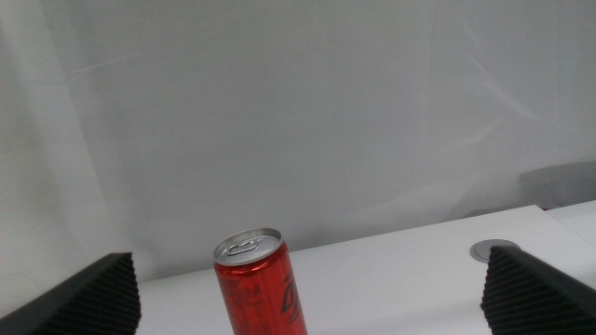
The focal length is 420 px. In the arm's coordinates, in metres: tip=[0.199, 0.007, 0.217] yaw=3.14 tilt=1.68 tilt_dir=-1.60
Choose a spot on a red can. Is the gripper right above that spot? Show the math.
Red can: pixel (253, 265)
Going straight down, the gripper lands: below the image
Offset right in the image ≈ -0.050 m
Offset up in the image ≈ 0.161 m
Image right, in the arm's axes = (cos(yaw), sin(yaw)) = (cos(3.14), sin(3.14)) = (-1.000, 0.002)
Image up, in the arm's axes = (-sin(yaw), cos(yaw)) = (-0.002, -1.000)
Move = offset right · image right + offset up · image up = -0.050 · (-1.000, 0.002) + 0.161 · (-0.002, -1.000) = (0.050, -0.161) m
New position = tip + move = (0.199, 0.007) + (0.050, -0.161) = (0.249, -0.154) m
Distance to move = √(0.050² + (-0.161)²) = 0.169 m
Lined up (within 0.02 m)? 0.169 ≥ 0.02, so no
